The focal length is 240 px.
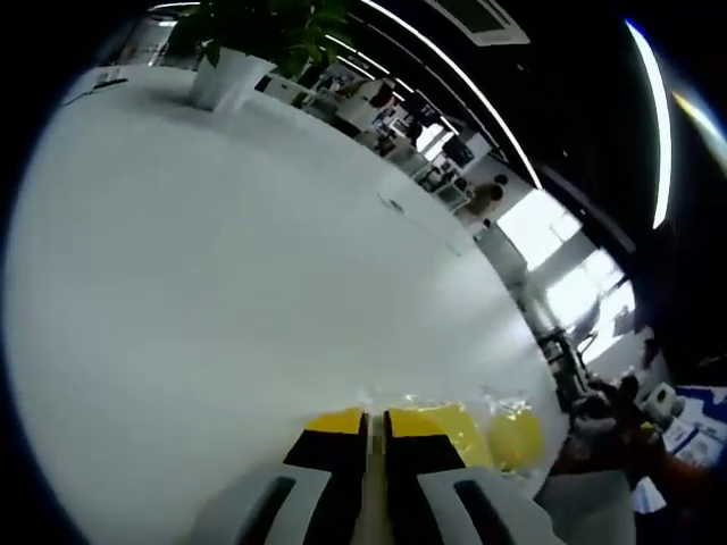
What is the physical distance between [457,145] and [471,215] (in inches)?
43.33

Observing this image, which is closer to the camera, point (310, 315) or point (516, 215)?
point (310, 315)

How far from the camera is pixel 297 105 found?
203.7 cm

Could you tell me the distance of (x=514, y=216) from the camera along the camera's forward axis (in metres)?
4.70

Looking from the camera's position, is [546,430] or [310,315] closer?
[310,315]

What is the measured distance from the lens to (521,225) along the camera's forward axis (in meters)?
4.53

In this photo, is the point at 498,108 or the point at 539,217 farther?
the point at 539,217

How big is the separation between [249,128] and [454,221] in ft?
3.12

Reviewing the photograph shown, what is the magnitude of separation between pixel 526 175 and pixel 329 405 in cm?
647.0

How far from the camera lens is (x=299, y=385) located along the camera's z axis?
0.422 feet

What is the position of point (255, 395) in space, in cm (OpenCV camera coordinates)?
(-6.3, 5.1, 10.6)

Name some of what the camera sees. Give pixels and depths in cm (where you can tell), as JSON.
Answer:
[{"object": "white table", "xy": [227, 273], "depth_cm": 13.9}, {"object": "potted plant", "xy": [243, 51]}, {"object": "rounder yellow block", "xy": [518, 438], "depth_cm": 18.2}]

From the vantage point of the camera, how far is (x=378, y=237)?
332 millimetres

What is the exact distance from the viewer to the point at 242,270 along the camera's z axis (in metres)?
0.15

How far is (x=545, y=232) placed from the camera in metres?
4.08

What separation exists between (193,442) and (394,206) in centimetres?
51.7

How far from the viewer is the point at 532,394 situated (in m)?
0.39

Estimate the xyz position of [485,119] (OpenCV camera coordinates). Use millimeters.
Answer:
(2462, -3974, 3875)
